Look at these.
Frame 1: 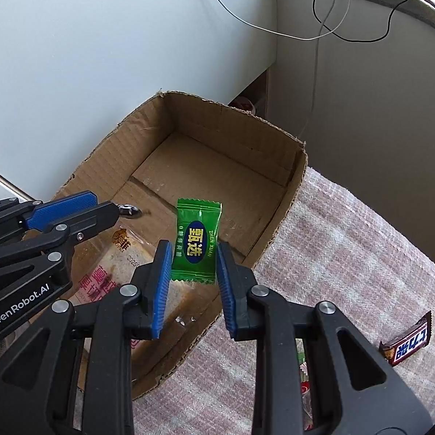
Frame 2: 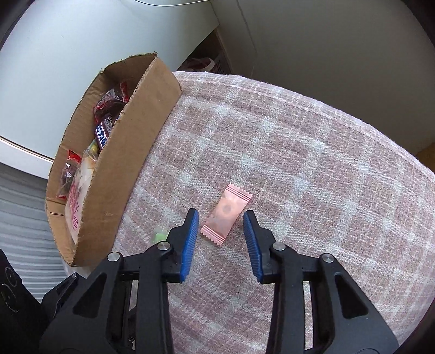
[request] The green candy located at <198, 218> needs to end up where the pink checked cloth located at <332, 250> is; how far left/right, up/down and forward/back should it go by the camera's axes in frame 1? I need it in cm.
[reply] right 13 / down 4 / forward 5
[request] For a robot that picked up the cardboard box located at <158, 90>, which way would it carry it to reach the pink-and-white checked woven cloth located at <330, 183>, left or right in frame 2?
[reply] right
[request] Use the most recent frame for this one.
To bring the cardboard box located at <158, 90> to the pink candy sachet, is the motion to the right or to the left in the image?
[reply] right
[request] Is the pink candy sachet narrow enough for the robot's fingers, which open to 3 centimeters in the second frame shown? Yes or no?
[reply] Yes
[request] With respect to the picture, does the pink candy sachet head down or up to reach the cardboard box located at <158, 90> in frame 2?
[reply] up
